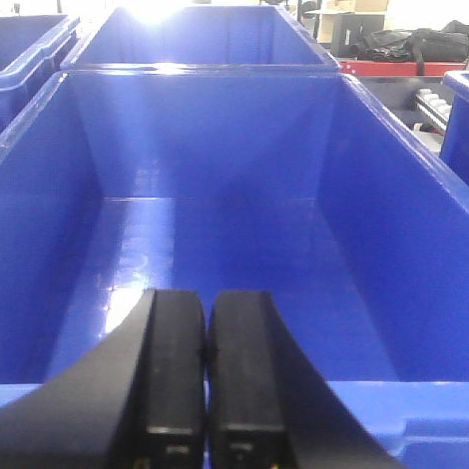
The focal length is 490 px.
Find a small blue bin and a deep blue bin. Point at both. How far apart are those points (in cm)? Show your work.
Small blue bin: pixel (255, 37), depth ≈ 96.9 cm
Deep blue bin: pixel (131, 182), depth ≈ 62.5 cm
Difference in the image plane ≈ 36.3 cm
Depth difference = 96.9 - 62.5 = 34.4 cm
Straight-line distance = √(difference in the image plane² + depth difference²) = √(36.3² + 34.4²) = 50.0 cm
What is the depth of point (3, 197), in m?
0.361
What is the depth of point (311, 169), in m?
0.614
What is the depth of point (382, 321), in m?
0.424
